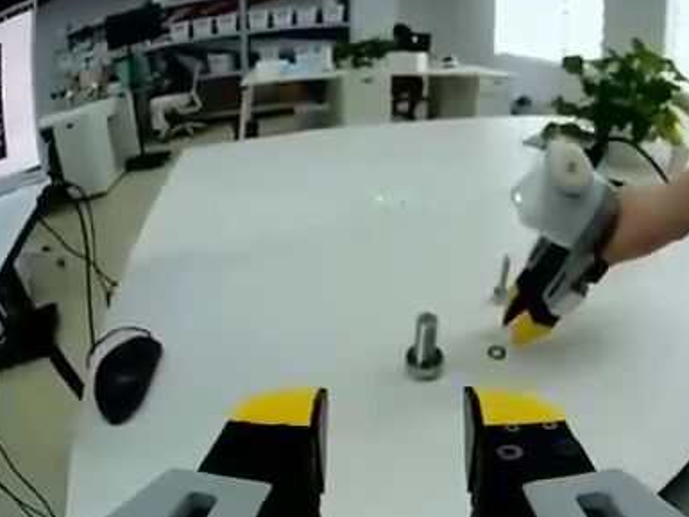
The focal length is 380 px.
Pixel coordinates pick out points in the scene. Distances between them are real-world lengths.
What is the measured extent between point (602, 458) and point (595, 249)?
0.186m

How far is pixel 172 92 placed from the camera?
14.906ft

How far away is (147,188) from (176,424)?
10.583 feet

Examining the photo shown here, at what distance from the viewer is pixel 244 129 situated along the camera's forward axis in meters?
3.196

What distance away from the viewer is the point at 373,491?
255 millimetres

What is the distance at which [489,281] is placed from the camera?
46.4cm

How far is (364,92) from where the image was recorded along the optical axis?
2.885m

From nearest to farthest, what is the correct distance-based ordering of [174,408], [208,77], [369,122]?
[174,408] → [369,122] → [208,77]

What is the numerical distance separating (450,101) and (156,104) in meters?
3.471

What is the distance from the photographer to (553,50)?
282.5cm

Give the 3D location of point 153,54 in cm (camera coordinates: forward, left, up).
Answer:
(431.8, 283.0, 276.8)

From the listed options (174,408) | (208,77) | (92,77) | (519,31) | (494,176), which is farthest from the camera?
(208,77)

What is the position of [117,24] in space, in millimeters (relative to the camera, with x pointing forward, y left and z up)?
(2774, 2407, 2242)

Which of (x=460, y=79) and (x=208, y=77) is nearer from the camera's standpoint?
(x=460, y=79)

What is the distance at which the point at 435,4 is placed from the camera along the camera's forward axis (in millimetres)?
4741

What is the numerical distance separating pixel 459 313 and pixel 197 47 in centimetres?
546.5

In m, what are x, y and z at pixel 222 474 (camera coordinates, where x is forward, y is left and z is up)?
(0.069, 0.027, -0.046)

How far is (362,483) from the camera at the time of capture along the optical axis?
0.856ft

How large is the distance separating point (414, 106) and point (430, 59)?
0.670 m

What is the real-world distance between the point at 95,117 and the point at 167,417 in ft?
11.144

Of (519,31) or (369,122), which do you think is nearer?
(369,122)

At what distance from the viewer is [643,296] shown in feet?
1.294

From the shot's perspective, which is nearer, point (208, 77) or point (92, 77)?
point (92, 77)
